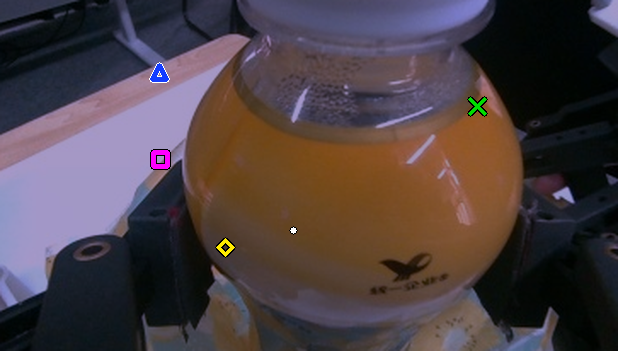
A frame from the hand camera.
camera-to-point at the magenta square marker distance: 35.0 centimeters
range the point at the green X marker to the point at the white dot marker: 3.8 centimeters
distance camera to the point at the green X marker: 6.5 centimeters
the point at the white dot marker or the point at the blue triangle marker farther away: the point at the blue triangle marker
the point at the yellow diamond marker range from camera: 6.7 centimeters
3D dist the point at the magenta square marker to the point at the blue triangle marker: 18.8 centimeters
